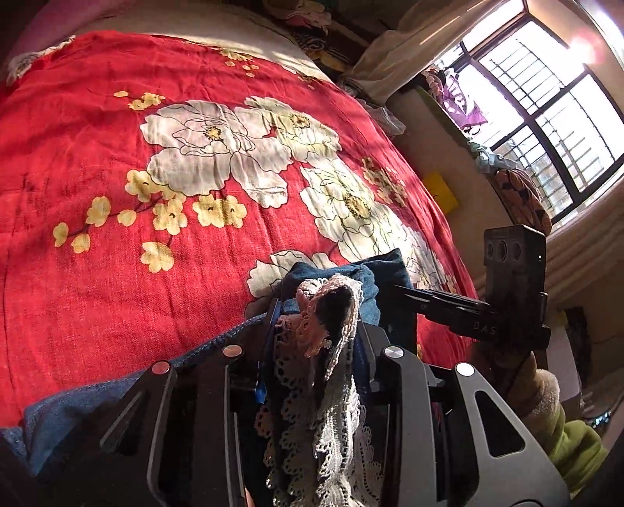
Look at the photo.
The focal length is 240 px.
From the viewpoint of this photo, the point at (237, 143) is 0.221 m away.
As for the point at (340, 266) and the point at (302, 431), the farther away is the point at (340, 266).
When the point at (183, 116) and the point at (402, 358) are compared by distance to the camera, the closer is the point at (402, 358).
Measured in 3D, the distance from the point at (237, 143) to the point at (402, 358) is 0.234 m.
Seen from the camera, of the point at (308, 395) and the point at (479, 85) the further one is the point at (479, 85).
